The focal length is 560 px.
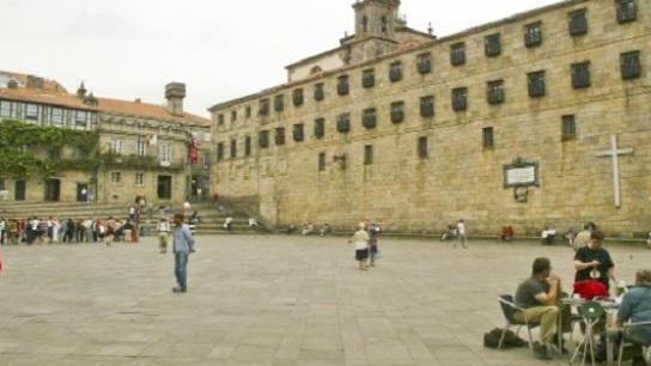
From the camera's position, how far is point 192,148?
49012 millimetres

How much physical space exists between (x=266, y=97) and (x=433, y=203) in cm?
1965

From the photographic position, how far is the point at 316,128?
137 feet

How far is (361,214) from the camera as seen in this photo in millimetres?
37906

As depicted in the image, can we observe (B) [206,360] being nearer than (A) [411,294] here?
Yes

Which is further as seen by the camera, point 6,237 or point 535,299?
point 6,237

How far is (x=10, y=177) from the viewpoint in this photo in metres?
46.6

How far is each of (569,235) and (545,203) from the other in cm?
214

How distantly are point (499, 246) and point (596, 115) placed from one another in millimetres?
7910

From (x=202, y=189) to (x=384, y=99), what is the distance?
28.8m

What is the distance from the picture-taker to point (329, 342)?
24.5 ft

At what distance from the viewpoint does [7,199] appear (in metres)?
46.1

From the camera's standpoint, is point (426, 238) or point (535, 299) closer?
point (535, 299)

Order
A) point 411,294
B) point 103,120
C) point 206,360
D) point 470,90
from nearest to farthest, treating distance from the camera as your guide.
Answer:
point 206,360
point 411,294
point 470,90
point 103,120

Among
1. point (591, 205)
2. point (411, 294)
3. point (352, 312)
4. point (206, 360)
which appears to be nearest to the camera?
point (206, 360)

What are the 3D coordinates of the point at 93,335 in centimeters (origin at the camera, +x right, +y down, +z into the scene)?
(-316, 208, 778)

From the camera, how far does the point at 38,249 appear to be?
2624 cm

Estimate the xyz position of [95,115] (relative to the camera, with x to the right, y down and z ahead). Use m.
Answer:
(-20.98, -6.18, 51.56)

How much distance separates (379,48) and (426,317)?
138 feet

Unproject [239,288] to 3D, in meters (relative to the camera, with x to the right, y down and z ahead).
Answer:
(-1.93, 2.38, 12.76)

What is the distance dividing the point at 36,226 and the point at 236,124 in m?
22.6

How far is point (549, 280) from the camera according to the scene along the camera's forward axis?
747 centimetres

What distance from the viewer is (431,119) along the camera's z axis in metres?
34.2
